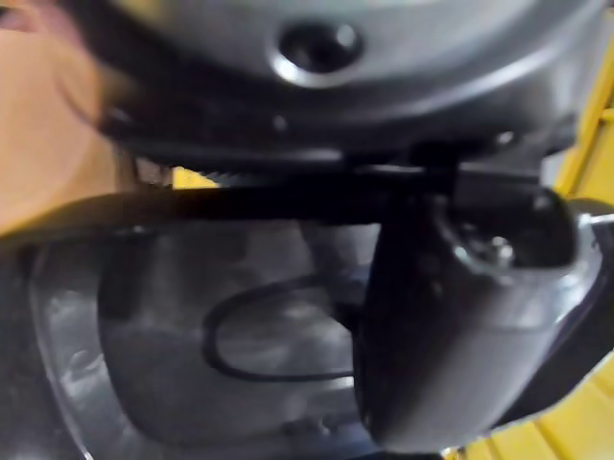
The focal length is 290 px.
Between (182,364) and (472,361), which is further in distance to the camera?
(182,364)

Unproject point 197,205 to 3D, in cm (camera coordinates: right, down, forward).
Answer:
(-2.9, -0.9, 6.8)

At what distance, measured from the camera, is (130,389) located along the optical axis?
4.64 inches

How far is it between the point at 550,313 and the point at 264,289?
8.1cm

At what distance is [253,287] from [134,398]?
75mm

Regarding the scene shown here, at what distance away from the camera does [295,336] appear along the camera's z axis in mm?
123

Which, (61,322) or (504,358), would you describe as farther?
(61,322)

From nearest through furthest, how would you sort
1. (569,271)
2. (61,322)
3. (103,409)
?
(569,271), (61,322), (103,409)

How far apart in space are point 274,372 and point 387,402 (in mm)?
77

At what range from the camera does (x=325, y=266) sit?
0.100 meters

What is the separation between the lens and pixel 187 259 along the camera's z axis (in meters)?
0.095

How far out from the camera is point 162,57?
0.040m

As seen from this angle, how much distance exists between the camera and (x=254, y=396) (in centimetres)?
13.6

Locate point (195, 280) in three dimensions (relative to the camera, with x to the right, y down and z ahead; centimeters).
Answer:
(-4.3, 1.2, 9.9)

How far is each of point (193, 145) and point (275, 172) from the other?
19 mm

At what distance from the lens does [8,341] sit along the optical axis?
70mm

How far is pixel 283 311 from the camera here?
113 mm

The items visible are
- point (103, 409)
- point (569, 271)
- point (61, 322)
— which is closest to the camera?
point (569, 271)

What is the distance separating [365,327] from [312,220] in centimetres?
3.2

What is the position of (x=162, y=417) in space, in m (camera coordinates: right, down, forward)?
(-0.070, 0.077, 0.128)

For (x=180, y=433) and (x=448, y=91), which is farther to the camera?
(x=180, y=433)

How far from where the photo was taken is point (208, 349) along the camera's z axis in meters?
0.119

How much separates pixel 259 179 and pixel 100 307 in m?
0.077
